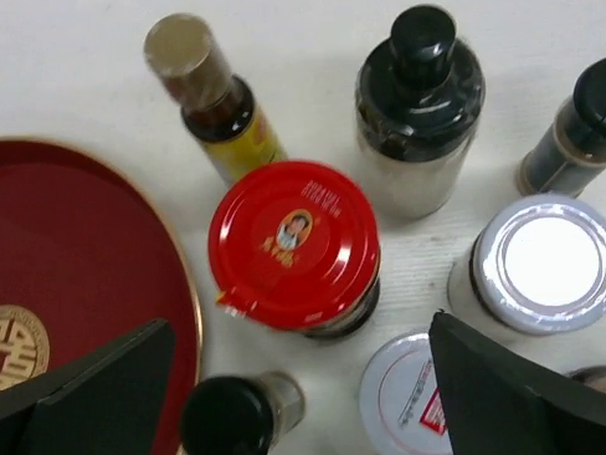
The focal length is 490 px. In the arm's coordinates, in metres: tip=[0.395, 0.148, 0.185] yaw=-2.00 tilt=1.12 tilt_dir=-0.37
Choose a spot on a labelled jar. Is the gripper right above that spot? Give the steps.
Labelled jar: at (235, 417)
Where the gripper would land: (345, 358)
Gap right in the image ~ -0.038 m
Gap up in the image ~ -0.028 m
Image right, in the arm's axes = (cos(yaw), sin(yaw)) = (cos(-2.00), sin(-2.00)) = (-0.416, -0.909)
Image up, in the arm's axes = (-sin(yaw), cos(yaw)) = (0.909, -0.416)
Move = gap right * image right + gap up * image up = -0.038 * (-0.416, -0.909) + (-0.028) * (0.909, -0.416) = (-0.010, 0.046) m
Target = tip + move = (0.395, 0.148) + (-0.010, 0.046) = (0.385, 0.194) m
Distance to move = sqrt((-0.010)**2 + 0.046**2) = 0.047 m
Lined up (within 0.02 m)? 0.047 >= 0.02, so no
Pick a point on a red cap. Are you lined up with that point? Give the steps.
Red cap: at (293, 229)
Where the gripper would land: (345, 358)
Gap right in the image ~ -0.006 m
Gap up in the image ~ 0.040 m
Image right, in the arm's axes = (cos(yaw), sin(yaw)) = (cos(-2.00), sin(-2.00)) = (-0.416, -0.909)
Image up, in the arm's axes = (-sin(yaw), cos(yaw)) = (0.909, -0.416)
Move = gap right * image right + gap up * image up = -0.006 * (-0.416, -0.909) + 0.040 * (0.909, -0.416) = (0.039, -0.011) m
Target = tip + move = (0.395, 0.148) + (0.039, -0.011) = (0.434, 0.137) m
Distance to move = sqrt(0.039**2 + (-0.011)**2) = 0.041 m
Lined up (within 0.02 m)? 0.041 >= 0.02, so no
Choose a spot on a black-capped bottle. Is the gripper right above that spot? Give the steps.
Black-capped bottle: at (420, 90)
Where the gripper would land: (345, 358)
Gap right in the image ~ 0.045 m
Gap up in the image ~ 0.102 m
Image right, in the arm's axes = (cos(yaw), sin(yaw)) = (cos(-2.00), sin(-2.00)) = (-0.416, -0.909)
Image up, in the arm's axes = (-sin(yaw), cos(yaw)) = (0.909, -0.416)
Move = gap right * image right + gap up * image up = 0.045 * (-0.416, -0.909) + 0.102 * (0.909, -0.416) = (0.074, -0.083) m
Target = tip + move = (0.395, 0.148) + (0.074, -0.083) = (0.469, 0.065) m
Distance to move = sqrt(0.074**2 + (-0.083)**2) = 0.111 m
Lined up (within 0.02 m)? 0.111 >= 0.02, so no
